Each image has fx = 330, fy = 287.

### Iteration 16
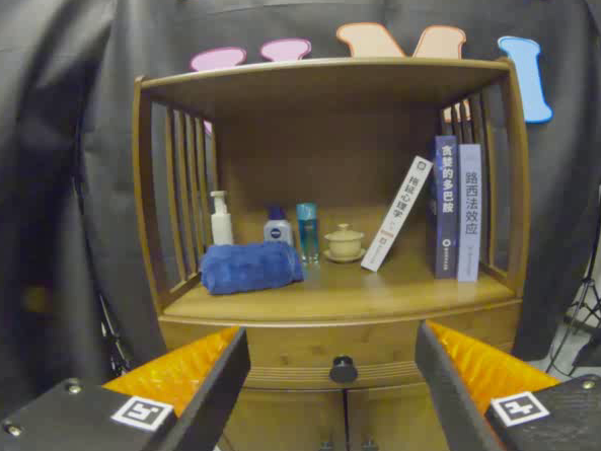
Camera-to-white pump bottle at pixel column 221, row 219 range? 68.8 centimeters
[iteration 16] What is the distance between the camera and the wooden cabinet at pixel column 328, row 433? 47.2 centimeters
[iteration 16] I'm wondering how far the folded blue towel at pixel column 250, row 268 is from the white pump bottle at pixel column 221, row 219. 19.5 centimeters

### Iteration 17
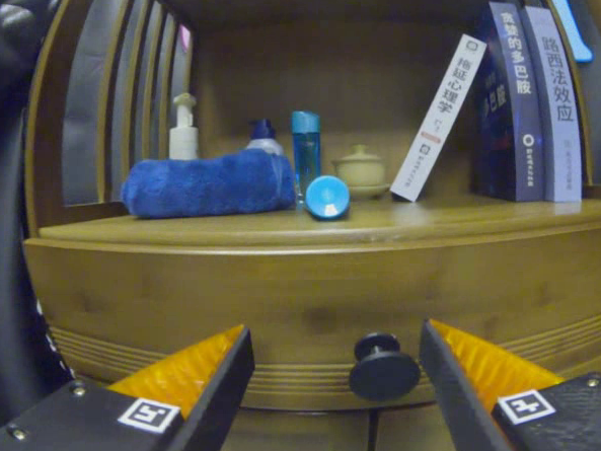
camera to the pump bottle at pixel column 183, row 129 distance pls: 44.5 centimeters
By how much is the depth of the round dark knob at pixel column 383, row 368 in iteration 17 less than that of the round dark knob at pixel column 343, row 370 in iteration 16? 25.9 centimeters
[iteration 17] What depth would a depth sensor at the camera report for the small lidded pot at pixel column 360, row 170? 42.7 centimeters
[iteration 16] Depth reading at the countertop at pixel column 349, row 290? 52.7 centimeters
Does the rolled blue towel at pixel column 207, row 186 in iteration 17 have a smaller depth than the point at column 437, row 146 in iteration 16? yes
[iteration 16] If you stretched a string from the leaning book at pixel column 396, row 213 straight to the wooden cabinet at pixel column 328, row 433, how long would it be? 47.6 centimeters
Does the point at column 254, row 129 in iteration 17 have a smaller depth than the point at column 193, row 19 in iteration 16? yes
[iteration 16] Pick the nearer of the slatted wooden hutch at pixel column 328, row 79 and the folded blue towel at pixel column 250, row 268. the slatted wooden hutch
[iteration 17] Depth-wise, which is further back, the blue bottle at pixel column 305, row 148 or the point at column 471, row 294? the blue bottle at pixel column 305, row 148
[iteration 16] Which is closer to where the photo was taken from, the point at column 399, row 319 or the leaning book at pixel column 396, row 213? the point at column 399, row 319
